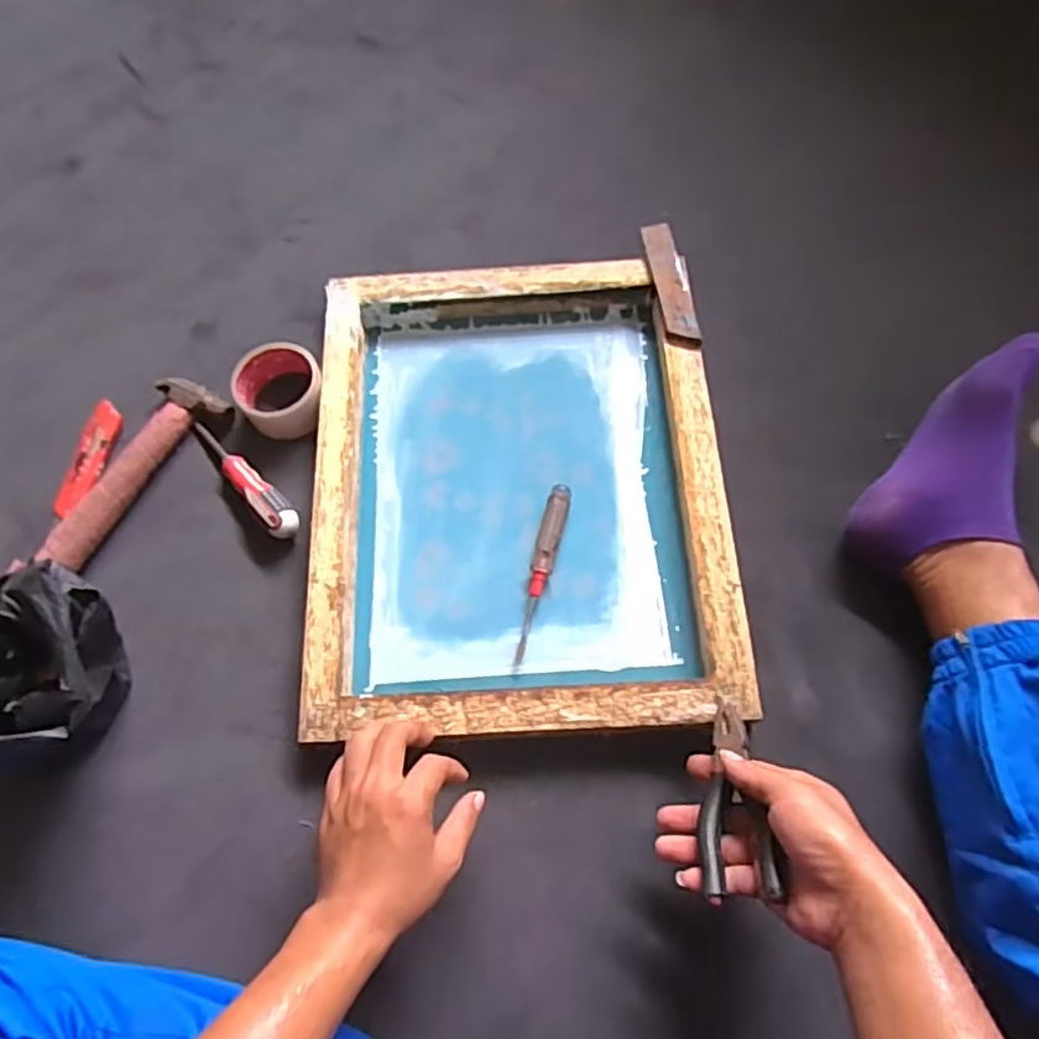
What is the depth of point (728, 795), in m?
0.52
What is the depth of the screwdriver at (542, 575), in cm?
67.8
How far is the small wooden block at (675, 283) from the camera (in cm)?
75.7
